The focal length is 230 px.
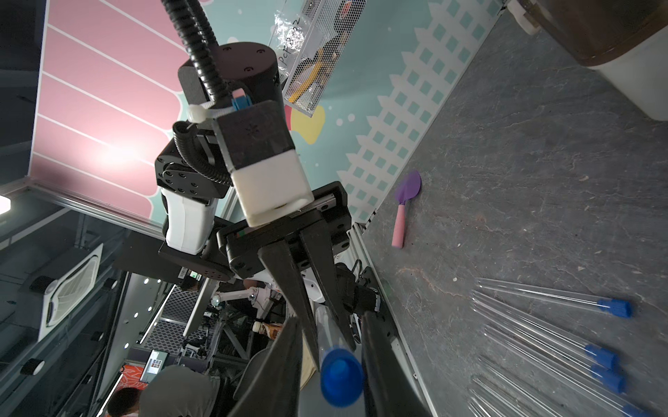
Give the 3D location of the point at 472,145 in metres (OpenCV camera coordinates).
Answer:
(0.305, -0.111, 0.495)

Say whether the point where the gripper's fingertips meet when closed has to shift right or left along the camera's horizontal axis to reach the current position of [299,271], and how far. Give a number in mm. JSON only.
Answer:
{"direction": "left", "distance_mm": 21}

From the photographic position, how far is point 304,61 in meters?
0.489

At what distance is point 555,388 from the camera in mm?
260

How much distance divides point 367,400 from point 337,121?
0.685 meters

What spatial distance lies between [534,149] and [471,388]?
0.353 meters

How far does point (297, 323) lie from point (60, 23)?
846mm

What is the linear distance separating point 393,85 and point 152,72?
63.8 cm

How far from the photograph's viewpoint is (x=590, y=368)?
24.1cm

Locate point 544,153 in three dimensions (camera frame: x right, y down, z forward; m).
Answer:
(0.334, -0.070, 0.361)

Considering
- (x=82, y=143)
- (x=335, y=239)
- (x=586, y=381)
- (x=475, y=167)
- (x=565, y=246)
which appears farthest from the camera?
(x=82, y=143)

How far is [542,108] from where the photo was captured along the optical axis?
38.9 cm

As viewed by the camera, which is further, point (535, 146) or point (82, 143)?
point (82, 143)

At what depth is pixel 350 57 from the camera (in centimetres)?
63.3

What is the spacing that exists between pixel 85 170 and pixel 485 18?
117.4cm

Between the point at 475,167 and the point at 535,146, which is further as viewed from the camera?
the point at 475,167

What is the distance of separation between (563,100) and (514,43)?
21.4 cm

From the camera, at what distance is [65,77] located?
565 millimetres

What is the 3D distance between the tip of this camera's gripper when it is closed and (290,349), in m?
0.020

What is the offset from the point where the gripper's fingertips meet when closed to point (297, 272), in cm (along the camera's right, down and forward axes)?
(-2.1, -0.6, 6.3)

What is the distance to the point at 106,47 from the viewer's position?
0.554m

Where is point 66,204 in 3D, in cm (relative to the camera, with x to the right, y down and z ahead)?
(-74.9, 0.8, 66.7)

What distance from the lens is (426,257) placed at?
1.616ft

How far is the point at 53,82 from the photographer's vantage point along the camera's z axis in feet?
1.858

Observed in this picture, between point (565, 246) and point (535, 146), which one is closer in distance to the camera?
point (565, 246)

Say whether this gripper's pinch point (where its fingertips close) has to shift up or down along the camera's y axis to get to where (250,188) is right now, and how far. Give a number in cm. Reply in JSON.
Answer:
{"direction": "up", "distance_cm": 5.6}

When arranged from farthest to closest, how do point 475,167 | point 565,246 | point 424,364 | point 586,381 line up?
point 475,167 → point 424,364 → point 565,246 → point 586,381
